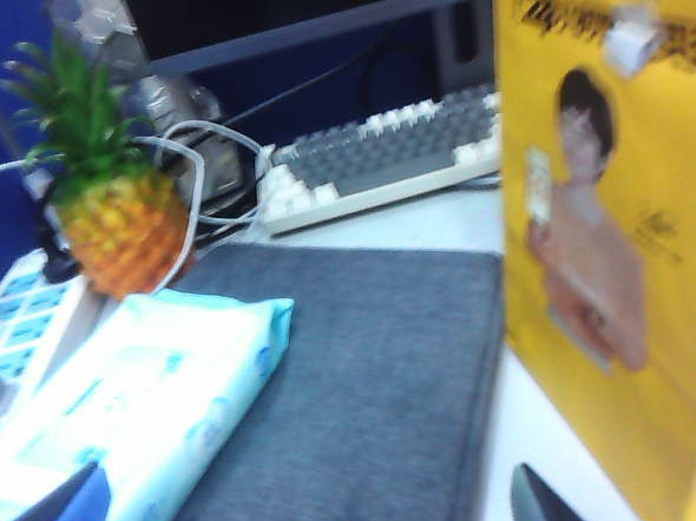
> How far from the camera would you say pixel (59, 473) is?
Estimated at 25.8 cm.
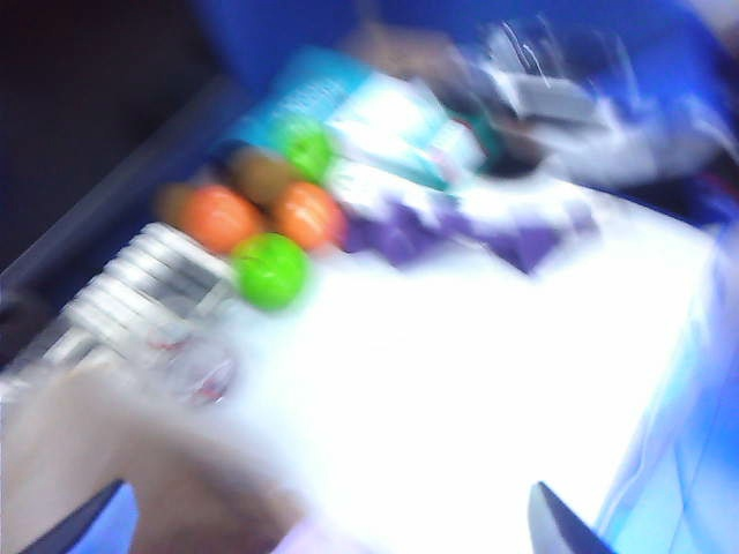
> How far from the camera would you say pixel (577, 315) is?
Estimated at 50.6 cm.
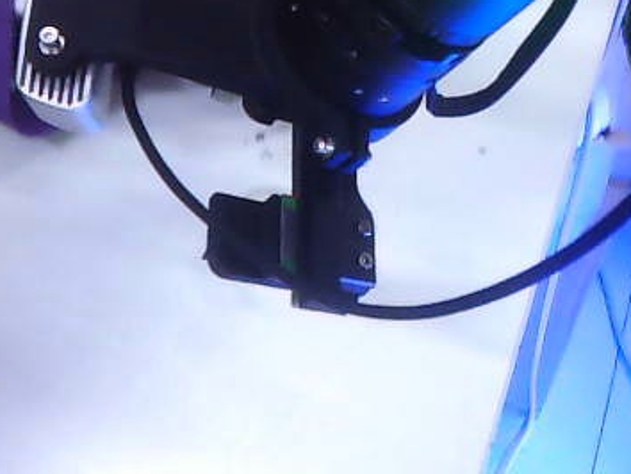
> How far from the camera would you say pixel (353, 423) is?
Estimated at 36.3 cm.
